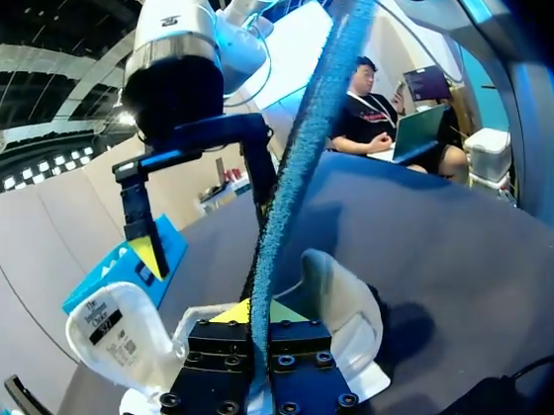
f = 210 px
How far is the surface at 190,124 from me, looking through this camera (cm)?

14.6

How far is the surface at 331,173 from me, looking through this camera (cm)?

61.4

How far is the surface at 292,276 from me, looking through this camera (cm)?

29.6

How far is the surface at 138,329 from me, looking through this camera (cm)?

10.8

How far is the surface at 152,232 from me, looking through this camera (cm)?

13.7

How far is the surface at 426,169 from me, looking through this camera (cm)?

87.9

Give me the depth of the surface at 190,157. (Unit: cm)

16.1

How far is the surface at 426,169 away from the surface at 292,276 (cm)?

100.9

